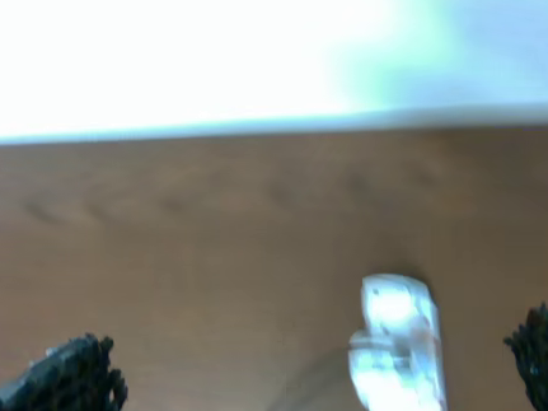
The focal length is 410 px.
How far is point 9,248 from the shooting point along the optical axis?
553 millimetres

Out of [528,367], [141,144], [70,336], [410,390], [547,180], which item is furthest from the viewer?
[141,144]

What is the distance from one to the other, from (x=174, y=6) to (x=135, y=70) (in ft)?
0.37

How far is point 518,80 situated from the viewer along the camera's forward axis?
427 mm

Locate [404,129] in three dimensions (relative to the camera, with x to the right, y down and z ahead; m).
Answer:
(0.161, -0.093, 0.497)

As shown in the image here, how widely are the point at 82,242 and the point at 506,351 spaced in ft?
1.64

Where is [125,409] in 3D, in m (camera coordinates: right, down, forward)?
(-0.159, 0.218, 0.447)

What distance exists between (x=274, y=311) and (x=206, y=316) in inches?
3.03

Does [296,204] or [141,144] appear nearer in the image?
[296,204]

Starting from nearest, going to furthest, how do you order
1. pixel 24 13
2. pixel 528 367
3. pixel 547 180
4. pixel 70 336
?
pixel 528 367 → pixel 24 13 → pixel 547 180 → pixel 70 336

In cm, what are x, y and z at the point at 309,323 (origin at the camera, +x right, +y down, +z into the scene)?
(3.9, 12.6, 43.9)

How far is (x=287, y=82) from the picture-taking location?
46.2 cm

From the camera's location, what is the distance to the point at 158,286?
491mm

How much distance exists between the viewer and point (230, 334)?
1.486ft

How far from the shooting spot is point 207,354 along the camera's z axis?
450 mm

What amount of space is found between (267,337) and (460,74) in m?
0.35

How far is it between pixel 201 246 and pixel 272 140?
6.28 inches

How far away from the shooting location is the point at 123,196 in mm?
546

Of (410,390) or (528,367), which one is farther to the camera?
(410,390)

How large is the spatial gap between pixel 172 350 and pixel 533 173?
44.8 cm

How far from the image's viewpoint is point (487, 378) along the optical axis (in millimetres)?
383

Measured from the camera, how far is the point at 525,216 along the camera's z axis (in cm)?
43.0

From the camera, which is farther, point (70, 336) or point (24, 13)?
point (70, 336)
